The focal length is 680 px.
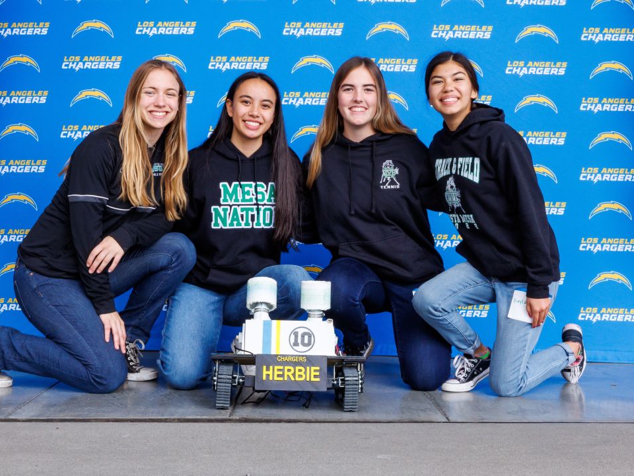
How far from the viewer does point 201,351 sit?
8.50ft

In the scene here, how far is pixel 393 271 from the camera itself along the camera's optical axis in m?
2.74

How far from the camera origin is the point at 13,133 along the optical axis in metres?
3.41

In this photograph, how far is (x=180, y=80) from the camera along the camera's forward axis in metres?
2.69

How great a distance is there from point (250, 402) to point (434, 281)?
0.83m

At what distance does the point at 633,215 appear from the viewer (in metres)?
3.44

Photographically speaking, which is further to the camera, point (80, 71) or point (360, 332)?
point (80, 71)

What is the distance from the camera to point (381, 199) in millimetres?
2778

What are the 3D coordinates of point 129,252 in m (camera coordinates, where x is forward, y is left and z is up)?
(2.70, 0.76, -0.06)

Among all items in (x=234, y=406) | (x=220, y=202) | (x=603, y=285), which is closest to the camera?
(x=234, y=406)

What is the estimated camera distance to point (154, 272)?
8.81 ft

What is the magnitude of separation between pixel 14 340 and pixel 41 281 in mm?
235

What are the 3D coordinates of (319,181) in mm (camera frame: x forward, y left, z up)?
(2812, -12, 234)

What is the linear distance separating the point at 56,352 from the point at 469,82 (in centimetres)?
184

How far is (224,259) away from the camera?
2.73 metres

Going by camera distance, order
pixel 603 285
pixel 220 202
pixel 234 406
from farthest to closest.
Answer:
1. pixel 603 285
2. pixel 220 202
3. pixel 234 406

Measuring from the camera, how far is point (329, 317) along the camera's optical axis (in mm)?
2659

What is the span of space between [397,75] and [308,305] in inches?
63.1

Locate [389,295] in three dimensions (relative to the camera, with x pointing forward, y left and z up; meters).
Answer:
(2.80, -0.30, -0.23)

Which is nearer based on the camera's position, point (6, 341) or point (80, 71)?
point (6, 341)

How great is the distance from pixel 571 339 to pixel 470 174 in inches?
32.5

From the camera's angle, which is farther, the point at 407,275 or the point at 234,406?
the point at 407,275

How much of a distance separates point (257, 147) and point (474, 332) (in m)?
1.15
